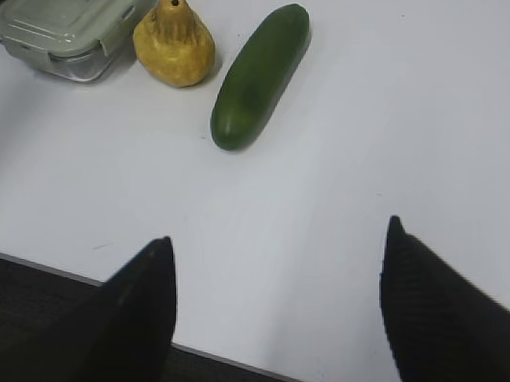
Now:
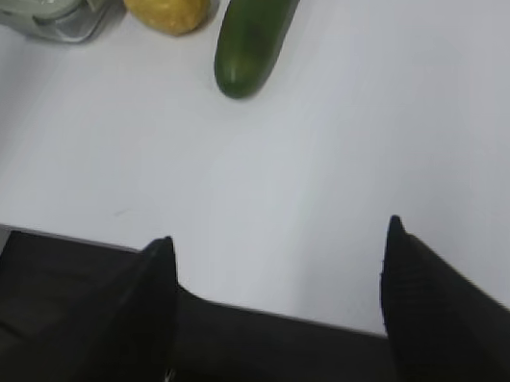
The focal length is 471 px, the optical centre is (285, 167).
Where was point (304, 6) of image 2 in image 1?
[301, 75]
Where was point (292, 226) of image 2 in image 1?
[269, 276]
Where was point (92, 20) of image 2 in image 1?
[102, 64]
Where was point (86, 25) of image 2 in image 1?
[95, 67]
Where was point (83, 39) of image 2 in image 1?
[90, 81]
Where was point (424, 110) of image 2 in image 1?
[405, 179]
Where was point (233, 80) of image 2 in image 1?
[227, 132]
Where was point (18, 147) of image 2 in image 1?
[10, 173]
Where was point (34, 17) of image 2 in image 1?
[49, 54]
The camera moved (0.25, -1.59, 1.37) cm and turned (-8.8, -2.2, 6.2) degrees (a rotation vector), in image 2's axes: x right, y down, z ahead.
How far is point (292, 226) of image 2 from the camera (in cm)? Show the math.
In image 1: (269, 276)
Lens distortion: small
Corrected for the turn = (269, 276) rotated by (8.8, 2.2, -6.2) degrees = (295, 202)
Shift in y = 202 − 226 = -24 px
Pixels from centre = 202 − 167 = 35 px
Depth = (focal length × move down − pixels from centre × move ahead) / shift = (471 × (-1.59) − 35 × 1.37) / (-24) = (-748.89 − 47.95) / (-24) = -796.84 / (-24) = 33.2 cm
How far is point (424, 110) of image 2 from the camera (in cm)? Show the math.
In image 1: (405, 179)
Lens distortion: small
Corrected for the turn = (405, 179) rotated by (8.8, 2.2, -6.2) degrees = (422, 92)
Shift in y = 92 − 110 = -18 px
Pixels from centre = 92 − 167 = -75 px
Depth = (focal length × move down − pixels from centre × move ahead) / shift = (471 × (-1.59) − (-75) × 1.37) / (-18) = (-748.89 − (-102.75)) / (-18) = -646.14 / (-18) = 35.9 cm
